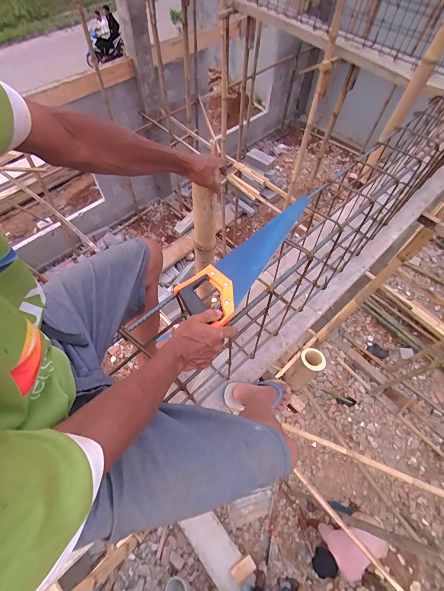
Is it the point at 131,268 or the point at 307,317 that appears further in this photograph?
the point at 307,317

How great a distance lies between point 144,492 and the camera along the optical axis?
0.39 m

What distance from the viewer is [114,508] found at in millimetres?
376

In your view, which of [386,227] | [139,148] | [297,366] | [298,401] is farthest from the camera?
[386,227]

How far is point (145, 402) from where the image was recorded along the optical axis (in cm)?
35.7

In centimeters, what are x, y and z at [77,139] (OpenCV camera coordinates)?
(-19.5, -21.1, 39.8)

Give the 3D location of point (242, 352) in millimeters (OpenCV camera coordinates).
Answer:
(74, 207, 1070)

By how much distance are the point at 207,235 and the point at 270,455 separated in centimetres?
55.8

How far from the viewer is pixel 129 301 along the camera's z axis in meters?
0.63

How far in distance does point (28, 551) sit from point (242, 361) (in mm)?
875

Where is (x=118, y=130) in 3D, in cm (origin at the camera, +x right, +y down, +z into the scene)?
(-15.9, -25.3, 45.1)

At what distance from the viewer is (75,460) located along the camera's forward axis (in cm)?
24.2

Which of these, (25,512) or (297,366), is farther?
(297,366)

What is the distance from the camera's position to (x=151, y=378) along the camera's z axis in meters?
0.41

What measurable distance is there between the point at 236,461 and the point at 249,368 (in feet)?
1.90

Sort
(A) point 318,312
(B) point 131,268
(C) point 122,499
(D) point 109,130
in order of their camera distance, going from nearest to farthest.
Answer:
(C) point 122,499
(D) point 109,130
(B) point 131,268
(A) point 318,312

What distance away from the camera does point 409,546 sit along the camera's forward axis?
1.55m

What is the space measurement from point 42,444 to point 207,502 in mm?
290

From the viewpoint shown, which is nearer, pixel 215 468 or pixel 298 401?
pixel 215 468

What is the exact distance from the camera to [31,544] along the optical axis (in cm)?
17.8

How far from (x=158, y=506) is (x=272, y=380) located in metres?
0.71

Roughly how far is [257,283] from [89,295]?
0.75 meters

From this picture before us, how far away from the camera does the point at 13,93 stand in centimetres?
30.3
